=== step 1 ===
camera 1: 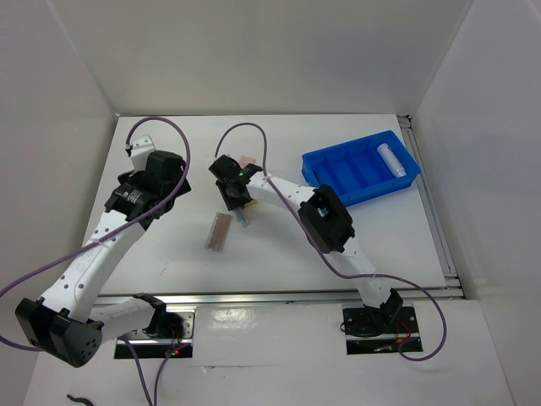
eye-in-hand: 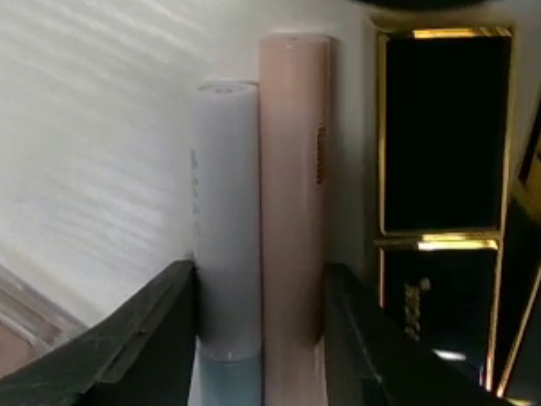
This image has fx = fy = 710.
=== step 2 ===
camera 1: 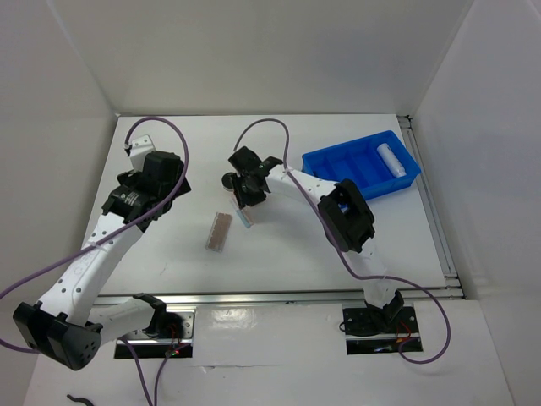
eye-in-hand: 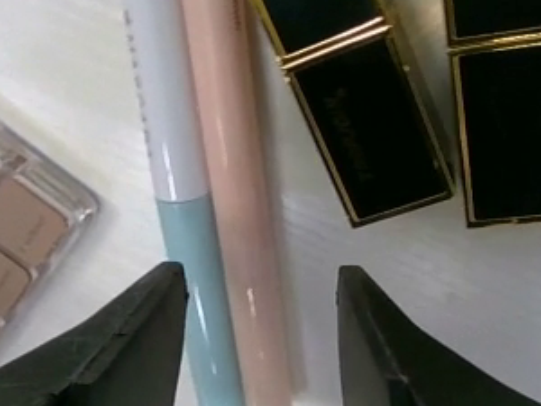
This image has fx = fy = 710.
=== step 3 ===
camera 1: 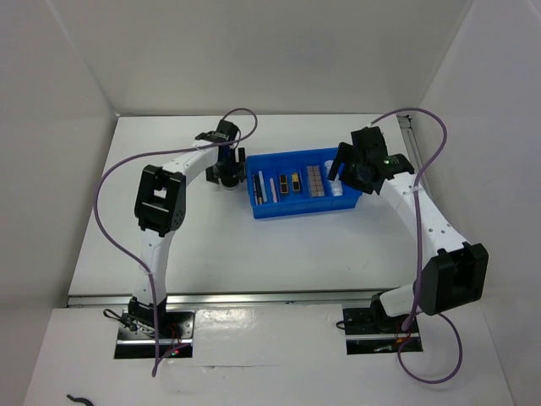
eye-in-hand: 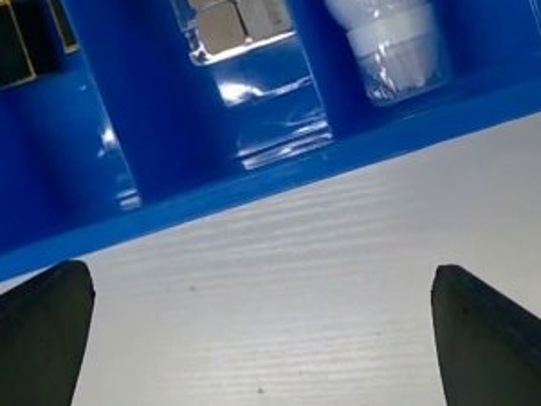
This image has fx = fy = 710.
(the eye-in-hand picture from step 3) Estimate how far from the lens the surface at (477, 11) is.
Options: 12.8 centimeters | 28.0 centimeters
28.0 centimeters
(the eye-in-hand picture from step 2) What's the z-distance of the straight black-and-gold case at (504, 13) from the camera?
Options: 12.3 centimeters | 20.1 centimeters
12.3 centimeters
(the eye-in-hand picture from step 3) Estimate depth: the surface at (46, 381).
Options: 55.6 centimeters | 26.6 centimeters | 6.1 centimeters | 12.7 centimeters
12.7 centimeters
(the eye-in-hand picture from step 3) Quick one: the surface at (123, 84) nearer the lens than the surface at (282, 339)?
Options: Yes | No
Yes
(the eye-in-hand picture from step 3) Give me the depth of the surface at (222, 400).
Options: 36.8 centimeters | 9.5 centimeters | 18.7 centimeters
36.8 centimeters
